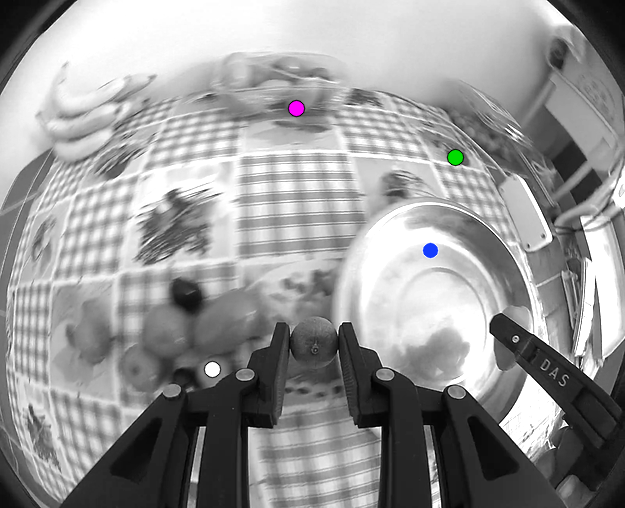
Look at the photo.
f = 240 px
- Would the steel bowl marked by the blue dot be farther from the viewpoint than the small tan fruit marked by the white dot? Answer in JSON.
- {"answer": true}
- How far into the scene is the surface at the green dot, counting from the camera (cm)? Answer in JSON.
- {"answer_cm": 29.1}
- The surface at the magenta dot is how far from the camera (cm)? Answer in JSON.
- {"answer_cm": 26.9}
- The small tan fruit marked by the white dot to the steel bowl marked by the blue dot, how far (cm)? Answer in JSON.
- {"answer_cm": 22.0}
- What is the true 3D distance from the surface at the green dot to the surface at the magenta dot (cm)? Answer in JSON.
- {"answer_cm": 24.6}
